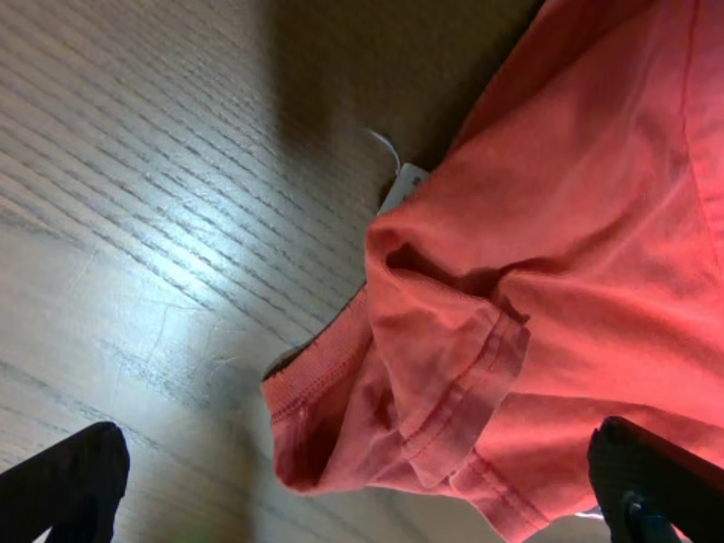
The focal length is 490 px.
| the spot at 451,148 z distance from camera | 7 in |
| distance from the spot at 88,400 to the spot at 593,388 | 8 in |
| camera depth of the spot at 88,400 | 8 in |
| depth to the spot at 178,433 | 8 in |
